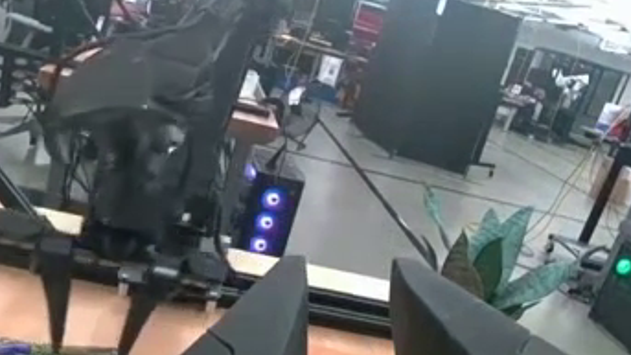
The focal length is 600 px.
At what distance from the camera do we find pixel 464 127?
203.96 inches

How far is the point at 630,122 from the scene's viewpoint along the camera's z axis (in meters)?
3.795

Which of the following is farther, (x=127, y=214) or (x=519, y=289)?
(x=519, y=289)

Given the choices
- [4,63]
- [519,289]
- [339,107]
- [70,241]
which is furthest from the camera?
[339,107]

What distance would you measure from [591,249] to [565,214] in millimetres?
721

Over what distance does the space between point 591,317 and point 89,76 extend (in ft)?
11.321

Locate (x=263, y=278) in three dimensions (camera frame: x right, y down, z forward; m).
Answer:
(-0.009, 0.017, 0.097)

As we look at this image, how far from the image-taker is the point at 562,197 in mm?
4663

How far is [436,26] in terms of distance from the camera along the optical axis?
4.933 meters

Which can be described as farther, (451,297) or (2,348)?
(2,348)

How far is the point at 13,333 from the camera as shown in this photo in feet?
1.814

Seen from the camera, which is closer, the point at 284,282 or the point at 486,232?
the point at 284,282

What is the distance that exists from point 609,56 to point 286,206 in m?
3.367

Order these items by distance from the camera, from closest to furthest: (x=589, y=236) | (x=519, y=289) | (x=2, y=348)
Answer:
(x=2, y=348)
(x=519, y=289)
(x=589, y=236)

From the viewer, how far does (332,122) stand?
17.044 feet

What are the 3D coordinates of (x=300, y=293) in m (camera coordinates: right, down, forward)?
(-0.002, 0.018, 0.091)

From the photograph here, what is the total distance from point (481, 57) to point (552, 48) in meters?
0.552

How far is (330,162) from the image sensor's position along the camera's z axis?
15.916 ft

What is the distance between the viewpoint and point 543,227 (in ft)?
14.416

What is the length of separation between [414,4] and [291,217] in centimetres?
293.5

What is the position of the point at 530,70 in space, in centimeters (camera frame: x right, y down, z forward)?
(173.5, -86.1, 487.9)

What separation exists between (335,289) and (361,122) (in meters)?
4.462

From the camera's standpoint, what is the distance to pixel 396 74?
509.9 cm
